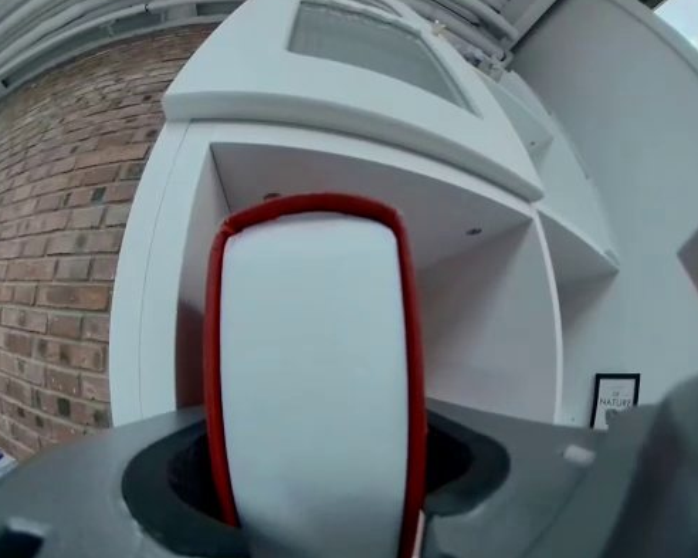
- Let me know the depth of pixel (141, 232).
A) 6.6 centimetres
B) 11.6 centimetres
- A) 6.6 centimetres
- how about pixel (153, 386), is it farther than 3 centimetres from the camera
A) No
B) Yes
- B) Yes
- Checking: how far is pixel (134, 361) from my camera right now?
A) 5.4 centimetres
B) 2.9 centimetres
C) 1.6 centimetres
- A) 5.4 centimetres
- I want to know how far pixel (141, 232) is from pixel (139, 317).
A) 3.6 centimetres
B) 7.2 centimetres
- A) 3.6 centimetres
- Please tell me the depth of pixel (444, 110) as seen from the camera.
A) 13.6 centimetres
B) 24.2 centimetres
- A) 13.6 centimetres
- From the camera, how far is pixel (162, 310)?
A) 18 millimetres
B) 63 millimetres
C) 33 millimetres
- B) 63 millimetres
